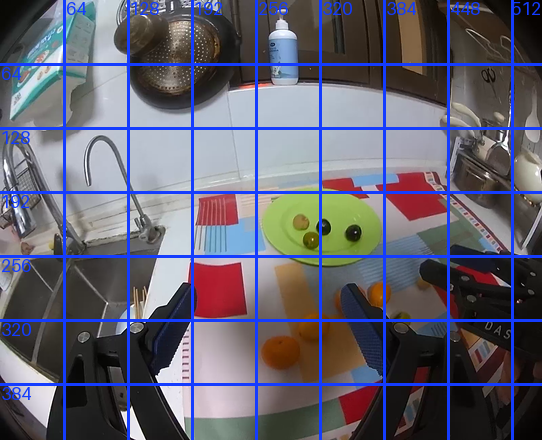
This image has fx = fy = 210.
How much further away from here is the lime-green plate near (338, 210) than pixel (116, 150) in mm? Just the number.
123
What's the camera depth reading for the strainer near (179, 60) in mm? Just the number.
248
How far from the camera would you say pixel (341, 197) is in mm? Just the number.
423
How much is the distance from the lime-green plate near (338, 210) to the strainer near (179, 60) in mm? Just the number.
421
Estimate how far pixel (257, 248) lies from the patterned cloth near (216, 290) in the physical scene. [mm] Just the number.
102
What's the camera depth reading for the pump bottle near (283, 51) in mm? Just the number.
300
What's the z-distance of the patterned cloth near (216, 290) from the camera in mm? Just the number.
286
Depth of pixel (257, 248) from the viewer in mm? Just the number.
350
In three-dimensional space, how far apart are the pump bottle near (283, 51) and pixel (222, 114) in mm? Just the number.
187
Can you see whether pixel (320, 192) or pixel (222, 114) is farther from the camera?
pixel (320, 192)
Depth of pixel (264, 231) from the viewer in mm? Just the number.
353
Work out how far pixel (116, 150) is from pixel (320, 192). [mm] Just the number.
421
